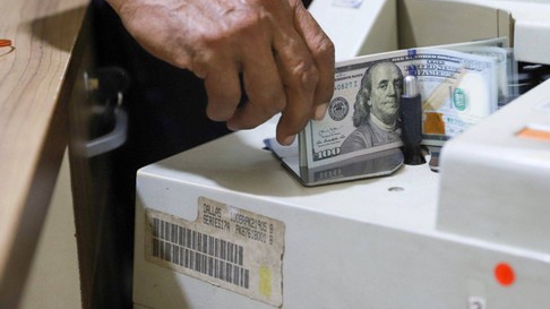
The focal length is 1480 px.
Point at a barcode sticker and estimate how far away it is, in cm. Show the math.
Location: (221, 248)
Edge pixels: (146, 226), (281, 266)
Apparent size = sqrt((281 - 146)**2 + (266 - 226)**2) = 141 px
True size ~ 8.5 cm
Depth = focal length * true size / apparent size = 1480 * 8.5 / 141 = 89.2 cm
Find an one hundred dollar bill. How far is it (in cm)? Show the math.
Location: (380, 97)
Edge pixels: (299, 136), (500, 61)
Apparent size = sqrt((500 - 299)**2 + (136 - 61)**2) = 215 px
True size ~ 13.5 cm
Depth = focal length * true size / apparent size = 1480 * 13.5 / 215 = 92.9 cm
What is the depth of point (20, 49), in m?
0.98
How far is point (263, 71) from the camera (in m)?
0.87
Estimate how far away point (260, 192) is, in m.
0.88
